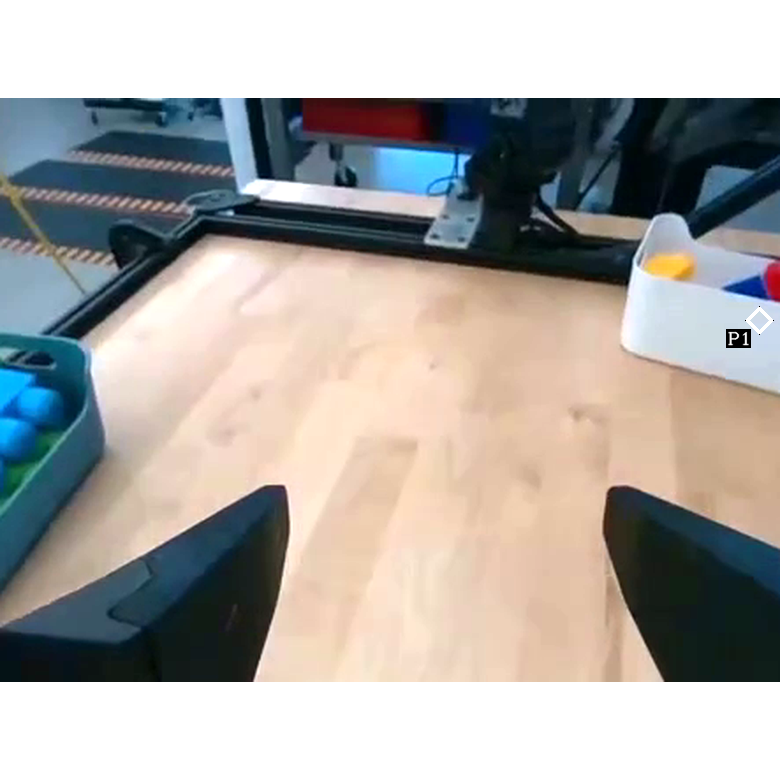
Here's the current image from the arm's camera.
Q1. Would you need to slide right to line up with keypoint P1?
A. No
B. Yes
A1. B

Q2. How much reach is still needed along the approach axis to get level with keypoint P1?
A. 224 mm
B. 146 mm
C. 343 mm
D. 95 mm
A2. C

